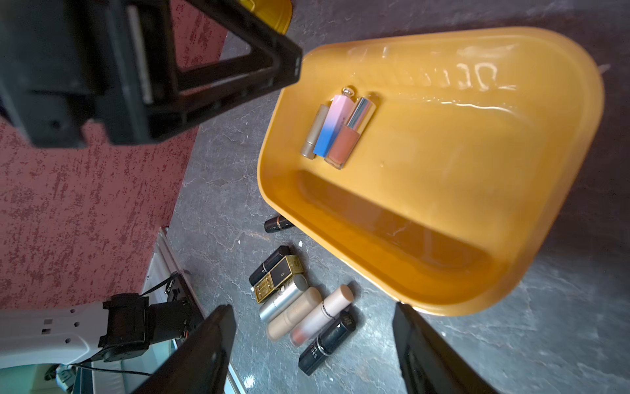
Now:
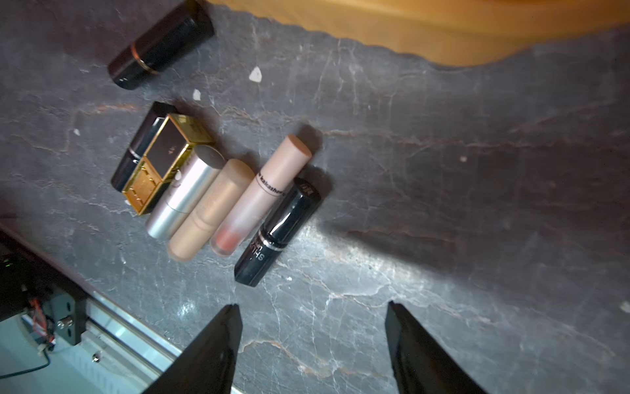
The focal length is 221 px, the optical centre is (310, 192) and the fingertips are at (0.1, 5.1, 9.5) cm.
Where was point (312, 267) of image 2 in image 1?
[347, 376]
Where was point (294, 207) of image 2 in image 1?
[337, 331]
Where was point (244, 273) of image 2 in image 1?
[304, 363]
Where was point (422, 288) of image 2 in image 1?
out of view
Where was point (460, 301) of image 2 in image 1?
out of view
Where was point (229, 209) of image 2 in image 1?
[303, 317]
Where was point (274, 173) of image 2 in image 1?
[329, 305]
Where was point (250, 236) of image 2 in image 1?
[312, 338]
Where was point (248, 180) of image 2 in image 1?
[316, 303]
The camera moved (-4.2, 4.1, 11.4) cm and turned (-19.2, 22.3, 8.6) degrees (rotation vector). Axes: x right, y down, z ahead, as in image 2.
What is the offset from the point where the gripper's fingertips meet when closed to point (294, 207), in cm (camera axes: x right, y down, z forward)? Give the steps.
Match in image 1: (337, 331)
Lens distortion: small, but non-square pixels can throw off triangulation
Depth by eye ≈ 12.7 cm
Right of the camera = (x - centre x) × depth / focal length = (294 - 310) × 12.7 / 221 = -0.9 cm
Down from the camera = (y - centre y) × depth / focal length = (207 - 192) × 12.7 / 221 = 0.9 cm
From the fingertips = (right, down, depth) - fingertips = (-0.9, 0.9, 12.7) - (0.1, 5.1, 9.5) = (-1.0, -4.2, 3.2) cm
Would closing now pinch that exact spot? no
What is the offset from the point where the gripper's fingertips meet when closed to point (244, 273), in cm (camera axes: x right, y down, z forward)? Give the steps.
Match in image 1: (304, 363)
Lens distortion: small
Without the rotation = (304, 363) rotated by (19.2, -22.3, -8.6) degrees = (240, 278)
Disparity in y = 278 - 273 = 5 px, too small to triangulate
Depth by eye ≈ 14.4 cm
Right of the camera ≈ -4.3 cm
Down from the camera ≈ 5.0 cm
From the fingertips = (right, down, depth) - fingertips = (-4.3, 5.0, 14.4) - (0.1, 5.1, 9.5) = (-4.4, -0.1, 4.9) cm
Would closing now pinch that exact spot? no
